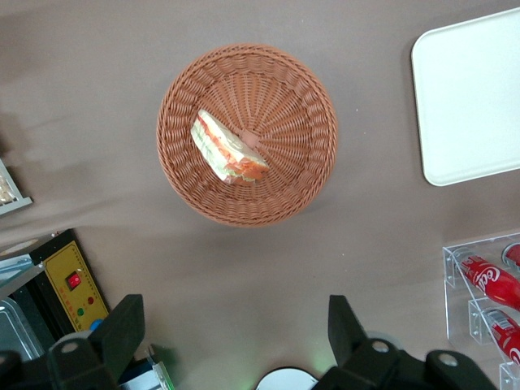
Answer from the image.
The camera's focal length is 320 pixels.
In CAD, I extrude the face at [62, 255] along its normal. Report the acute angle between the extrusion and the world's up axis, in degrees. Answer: 89 degrees
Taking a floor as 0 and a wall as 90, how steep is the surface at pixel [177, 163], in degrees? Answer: 56 degrees
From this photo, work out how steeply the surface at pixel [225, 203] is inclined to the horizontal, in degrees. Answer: 52 degrees
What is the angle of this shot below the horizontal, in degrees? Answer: 75 degrees
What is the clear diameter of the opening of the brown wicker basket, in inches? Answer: 10.8 inches
